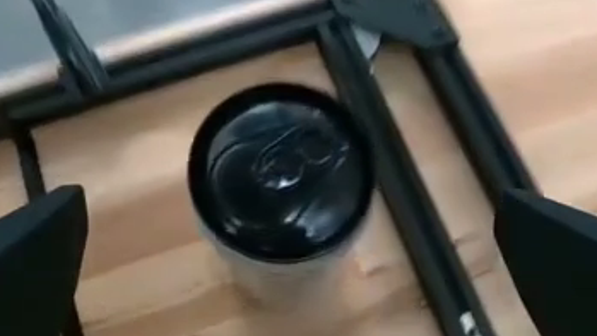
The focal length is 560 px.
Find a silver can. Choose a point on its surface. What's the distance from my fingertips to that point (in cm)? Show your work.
Where the fingertips would meet: at (305, 208), depth ≈ 10.9 cm
Silver can: at (281, 174), depth ≈ 16.3 cm
Ahead = object depth - fingertip depth = 16.3 - 10.9 = 5.4 cm
Right of the fingertips ≈ -0.2 cm
Down from the fingertips ≈ -0.1 cm
Straight-line distance = sqrt(ahead^2 + right^2 + down^2) = sqrt(5.4^2 + (-0.2)^2 + (-0.1)^2) = 5.4 cm
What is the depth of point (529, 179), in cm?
29.6
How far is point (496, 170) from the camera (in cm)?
30.1
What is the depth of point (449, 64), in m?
0.33
